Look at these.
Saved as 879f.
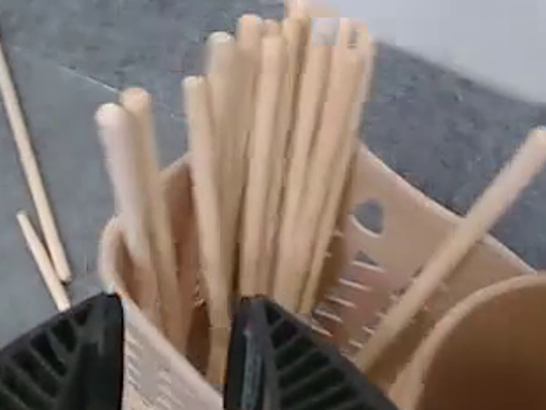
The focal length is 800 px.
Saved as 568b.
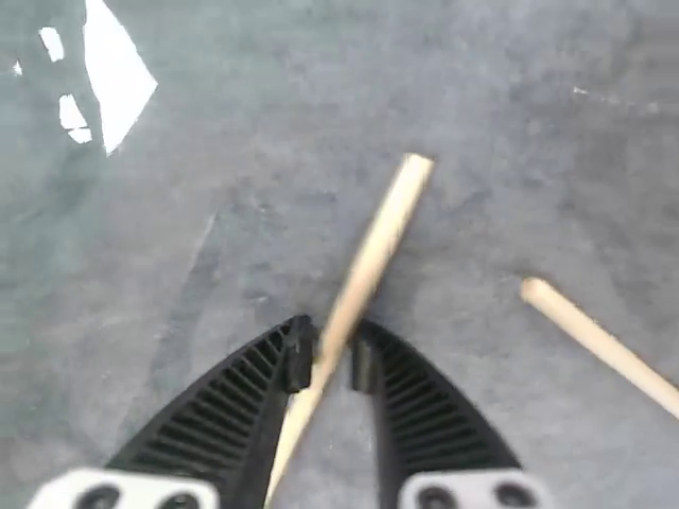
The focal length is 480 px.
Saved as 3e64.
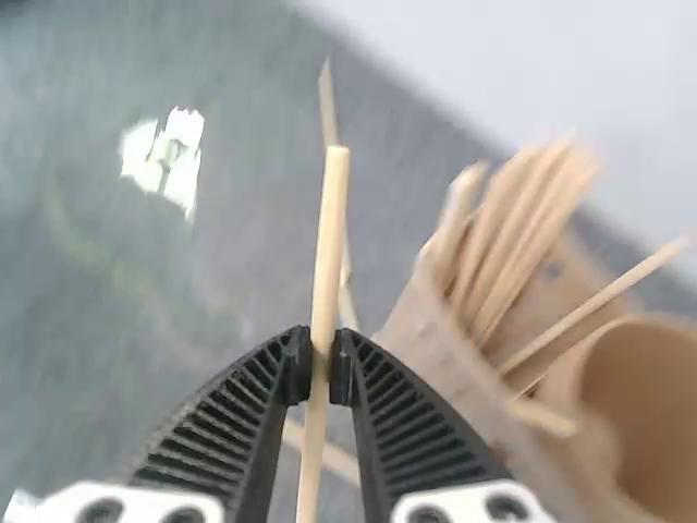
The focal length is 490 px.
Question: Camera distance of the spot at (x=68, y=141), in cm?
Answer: 42.2

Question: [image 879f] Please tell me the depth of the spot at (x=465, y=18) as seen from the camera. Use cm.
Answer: 41.6

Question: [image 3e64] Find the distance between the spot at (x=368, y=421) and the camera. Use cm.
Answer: 9.6

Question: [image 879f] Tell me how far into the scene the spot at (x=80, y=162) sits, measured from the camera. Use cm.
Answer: 37.2

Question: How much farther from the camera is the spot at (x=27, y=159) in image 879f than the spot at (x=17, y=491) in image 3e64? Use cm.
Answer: 7.1

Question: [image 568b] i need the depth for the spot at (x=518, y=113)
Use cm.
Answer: 9.5

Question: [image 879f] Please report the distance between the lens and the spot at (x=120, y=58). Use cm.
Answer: 40.1

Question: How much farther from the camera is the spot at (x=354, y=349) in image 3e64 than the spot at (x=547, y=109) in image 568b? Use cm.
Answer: 2.3

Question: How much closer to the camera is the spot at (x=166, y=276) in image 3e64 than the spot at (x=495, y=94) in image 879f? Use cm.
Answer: 6.6

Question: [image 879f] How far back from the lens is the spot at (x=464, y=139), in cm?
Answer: 43.0

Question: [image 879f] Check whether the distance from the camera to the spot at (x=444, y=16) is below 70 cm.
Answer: Yes.

